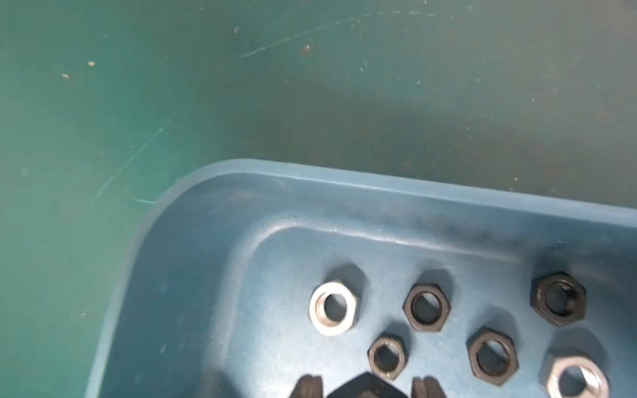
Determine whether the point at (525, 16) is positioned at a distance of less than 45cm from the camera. Yes
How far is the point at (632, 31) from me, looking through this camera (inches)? 6.8in
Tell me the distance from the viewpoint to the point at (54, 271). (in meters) 0.245m
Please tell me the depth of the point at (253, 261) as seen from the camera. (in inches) 7.8in
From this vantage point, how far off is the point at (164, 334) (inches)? 6.7in
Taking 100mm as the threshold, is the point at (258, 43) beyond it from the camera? Yes
